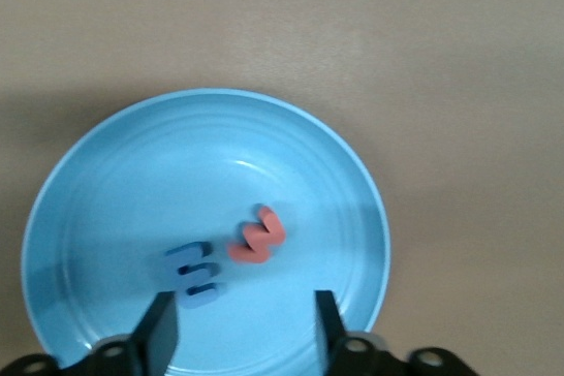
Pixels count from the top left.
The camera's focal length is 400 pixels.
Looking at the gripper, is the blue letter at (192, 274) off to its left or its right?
Left!
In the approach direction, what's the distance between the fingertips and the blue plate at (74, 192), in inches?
The blue plate at (74, 192) is 1.9in ahead.
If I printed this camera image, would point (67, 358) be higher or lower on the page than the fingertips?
Point (67, 358) is lower in the camera image.
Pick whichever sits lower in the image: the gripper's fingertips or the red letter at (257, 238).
The gripper's fingertips are lower in the image.
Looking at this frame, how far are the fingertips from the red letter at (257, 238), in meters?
The fingertips are 0.070m from the red letter at (257, 238).
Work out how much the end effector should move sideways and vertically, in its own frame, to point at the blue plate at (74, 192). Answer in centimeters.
Aligning the claw with the blue plate at (74, 192) in the gripper's frame takes 9.2cm left and 3.8cm up.
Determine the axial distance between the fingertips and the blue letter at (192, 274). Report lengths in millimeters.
Around 65mm to go.
